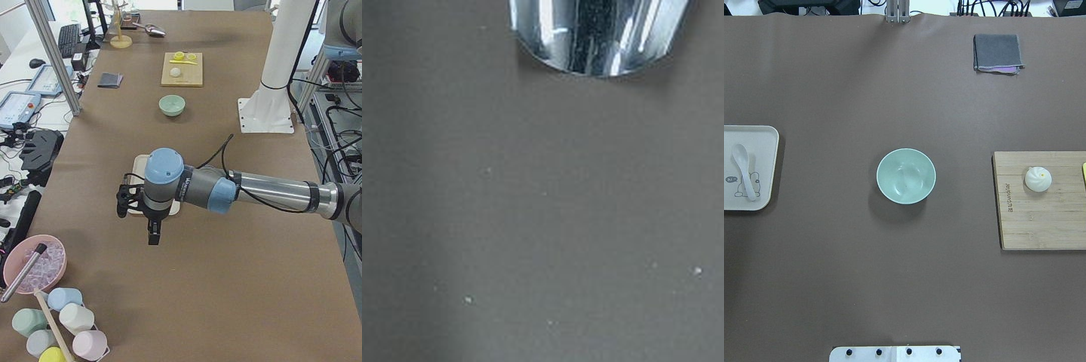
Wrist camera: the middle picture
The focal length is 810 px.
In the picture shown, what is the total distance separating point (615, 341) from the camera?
369 mm

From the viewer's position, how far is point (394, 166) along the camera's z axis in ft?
1.202

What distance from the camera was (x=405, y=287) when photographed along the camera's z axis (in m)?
0.368

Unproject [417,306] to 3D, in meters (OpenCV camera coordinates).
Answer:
(-0.056, 0.056, 0.369)

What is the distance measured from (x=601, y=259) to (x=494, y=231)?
0.050 meters

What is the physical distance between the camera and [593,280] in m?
0.368

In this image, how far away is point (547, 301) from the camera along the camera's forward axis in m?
0.369

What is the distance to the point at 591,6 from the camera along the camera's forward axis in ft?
1.129

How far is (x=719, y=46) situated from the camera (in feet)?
1.194

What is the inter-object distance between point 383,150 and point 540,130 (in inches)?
2.80

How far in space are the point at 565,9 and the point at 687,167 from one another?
0.090 metres

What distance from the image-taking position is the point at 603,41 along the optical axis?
0.348m

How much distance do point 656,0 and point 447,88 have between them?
10.1 centimetres

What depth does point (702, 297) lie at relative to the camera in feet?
1.209

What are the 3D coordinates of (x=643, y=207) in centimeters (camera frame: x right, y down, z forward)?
(4.5, 1.2, 36.7)

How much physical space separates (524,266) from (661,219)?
65 millimetres

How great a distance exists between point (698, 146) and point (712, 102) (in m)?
0.021

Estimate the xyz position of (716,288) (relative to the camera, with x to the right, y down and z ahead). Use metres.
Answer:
(0.077, 0.048, 0.368)
